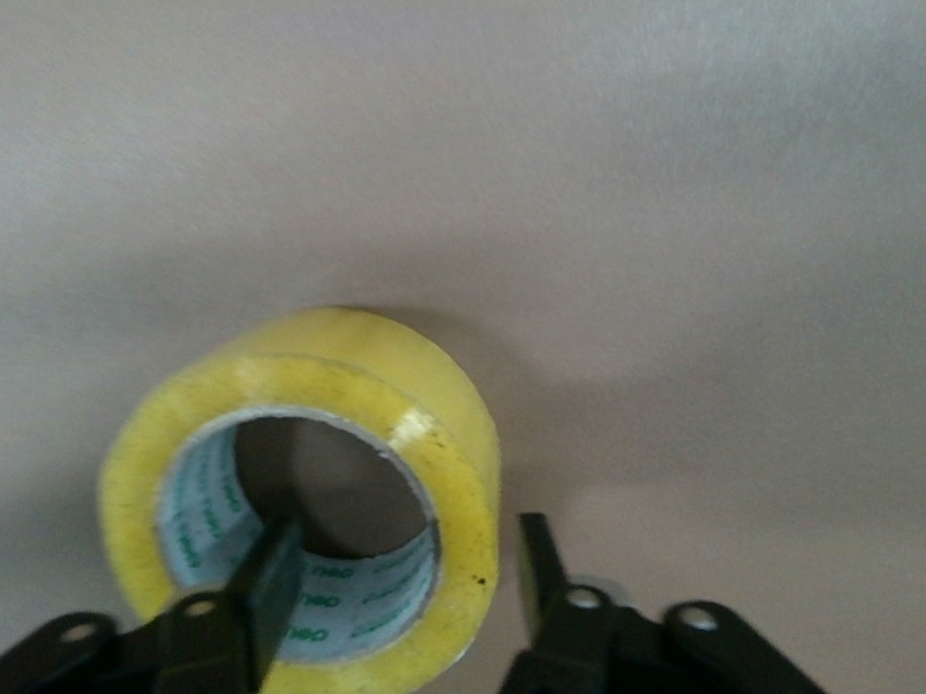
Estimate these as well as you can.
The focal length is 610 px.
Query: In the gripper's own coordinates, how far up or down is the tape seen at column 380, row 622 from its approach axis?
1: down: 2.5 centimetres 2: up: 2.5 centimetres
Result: 1
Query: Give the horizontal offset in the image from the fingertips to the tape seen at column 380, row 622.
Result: Left: 0.8 centimetres
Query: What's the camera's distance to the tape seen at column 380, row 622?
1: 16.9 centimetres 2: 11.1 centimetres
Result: 1
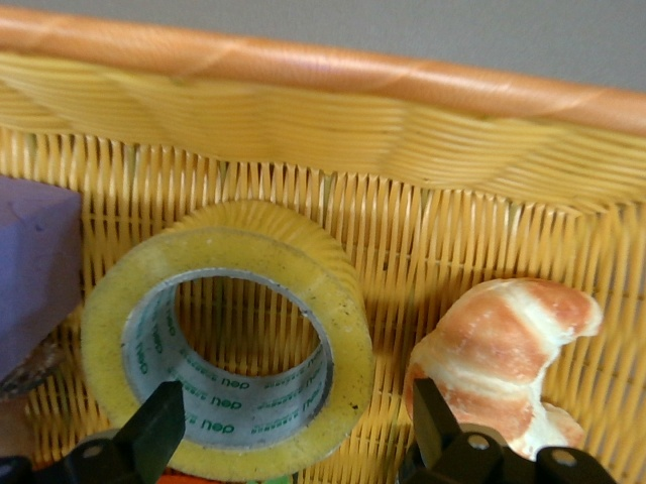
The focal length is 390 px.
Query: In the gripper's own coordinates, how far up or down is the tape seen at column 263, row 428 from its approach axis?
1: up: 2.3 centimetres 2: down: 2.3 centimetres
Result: 2
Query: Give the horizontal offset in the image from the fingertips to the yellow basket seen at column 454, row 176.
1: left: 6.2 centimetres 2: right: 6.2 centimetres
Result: 2
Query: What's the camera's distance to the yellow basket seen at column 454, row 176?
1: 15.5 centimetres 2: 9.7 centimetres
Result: 1
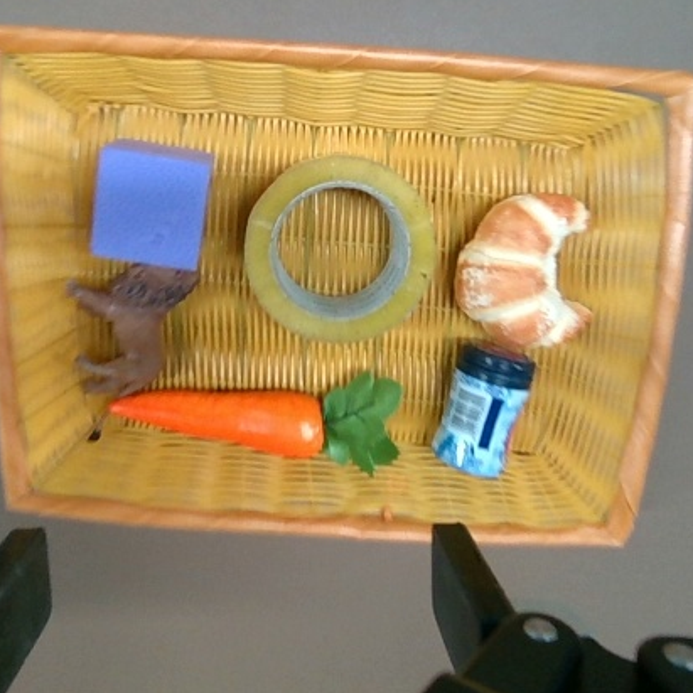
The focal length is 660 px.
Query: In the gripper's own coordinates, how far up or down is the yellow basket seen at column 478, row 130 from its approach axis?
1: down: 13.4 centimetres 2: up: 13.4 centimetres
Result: 2
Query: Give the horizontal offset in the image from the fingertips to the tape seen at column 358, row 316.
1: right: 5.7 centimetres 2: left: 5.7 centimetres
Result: 1
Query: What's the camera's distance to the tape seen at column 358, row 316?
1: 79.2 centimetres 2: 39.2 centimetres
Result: 2
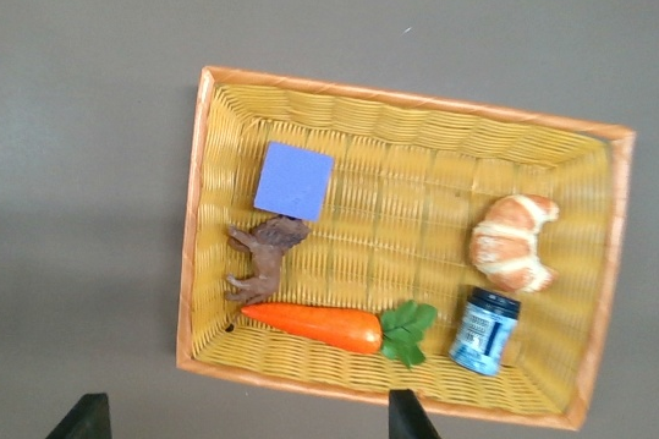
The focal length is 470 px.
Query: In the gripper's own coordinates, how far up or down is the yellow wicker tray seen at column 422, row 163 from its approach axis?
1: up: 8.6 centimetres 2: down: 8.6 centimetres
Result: 1
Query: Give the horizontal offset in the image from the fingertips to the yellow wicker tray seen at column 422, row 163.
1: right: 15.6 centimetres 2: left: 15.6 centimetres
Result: 1
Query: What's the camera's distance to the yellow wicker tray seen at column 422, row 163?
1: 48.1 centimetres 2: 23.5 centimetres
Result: 1
